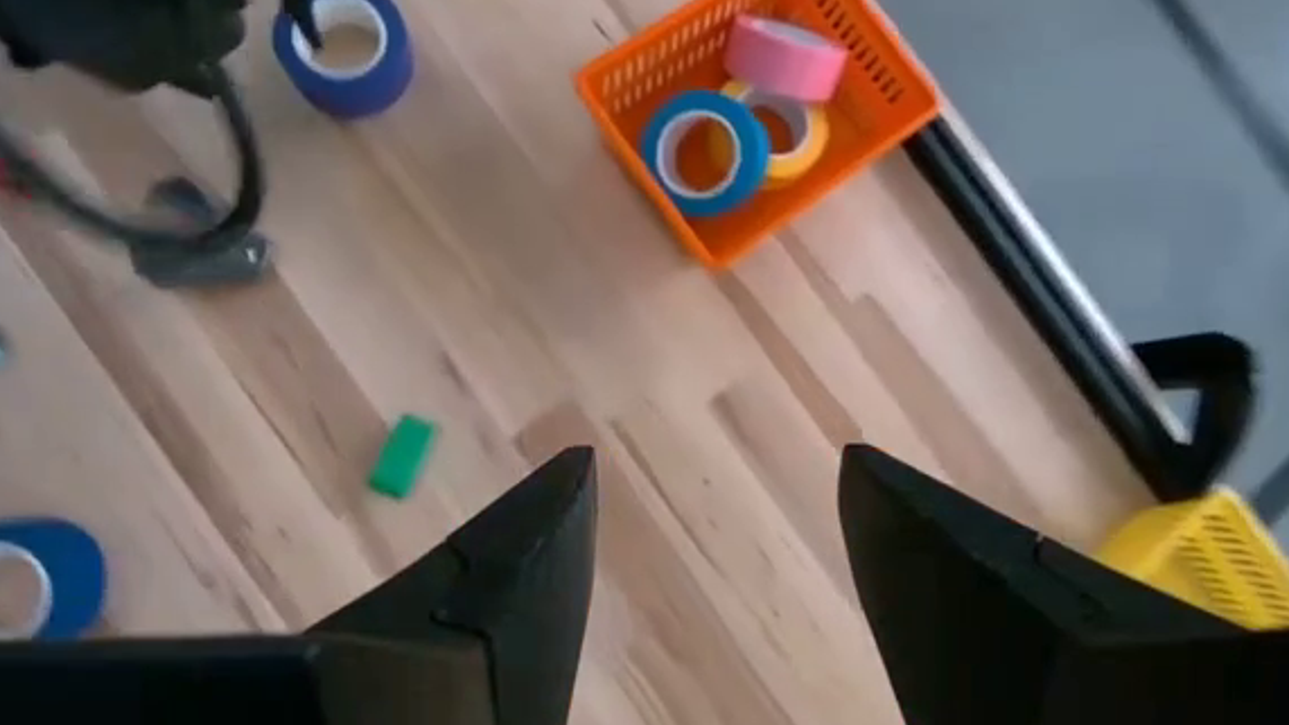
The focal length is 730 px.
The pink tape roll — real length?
0.059 metres

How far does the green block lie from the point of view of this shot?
0.343 metres

